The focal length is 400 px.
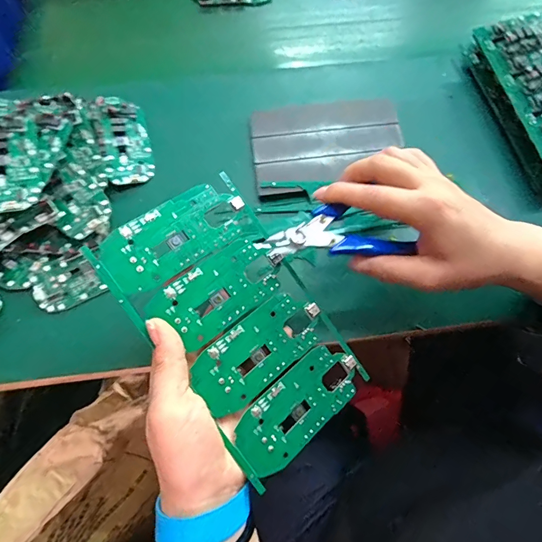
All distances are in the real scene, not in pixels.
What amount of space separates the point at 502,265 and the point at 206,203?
0.683 ft

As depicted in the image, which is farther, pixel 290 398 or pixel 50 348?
pixel 50 348

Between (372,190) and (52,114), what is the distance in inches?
11.74

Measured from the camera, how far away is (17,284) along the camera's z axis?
36.2 cm

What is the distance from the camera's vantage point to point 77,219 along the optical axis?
0.36m

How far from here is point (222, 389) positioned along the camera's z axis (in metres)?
0.27

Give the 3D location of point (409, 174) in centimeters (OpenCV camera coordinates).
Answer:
(9.5, -6.6, 26.0)

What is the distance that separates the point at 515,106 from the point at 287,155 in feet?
0.76

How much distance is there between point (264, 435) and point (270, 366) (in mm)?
44

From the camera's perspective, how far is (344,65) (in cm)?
43.0

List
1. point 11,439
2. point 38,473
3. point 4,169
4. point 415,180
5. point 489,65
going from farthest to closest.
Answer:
point 11,439 → point 38,473 → point 489,65 → point 4,169 → point 415,180

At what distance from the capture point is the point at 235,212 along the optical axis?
29.1 centimetres

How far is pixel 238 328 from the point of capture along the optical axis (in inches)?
10.96

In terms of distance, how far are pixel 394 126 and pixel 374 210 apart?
16.8 centimetres

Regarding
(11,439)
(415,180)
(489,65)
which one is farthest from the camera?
(11,439)

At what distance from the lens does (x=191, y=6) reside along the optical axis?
19.03 inches

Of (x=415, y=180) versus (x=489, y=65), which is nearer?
(x=415, y=180)

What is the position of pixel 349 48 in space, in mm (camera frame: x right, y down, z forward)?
(90, -256, 435)

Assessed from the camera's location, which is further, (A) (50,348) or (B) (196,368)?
(A) (50,348)

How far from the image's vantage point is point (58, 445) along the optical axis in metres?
0.46

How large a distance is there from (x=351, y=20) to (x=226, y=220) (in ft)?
1.10

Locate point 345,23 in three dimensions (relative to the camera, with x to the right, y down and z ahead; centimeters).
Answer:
(8.9, -29.6, 45.1)

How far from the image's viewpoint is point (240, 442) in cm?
26.5
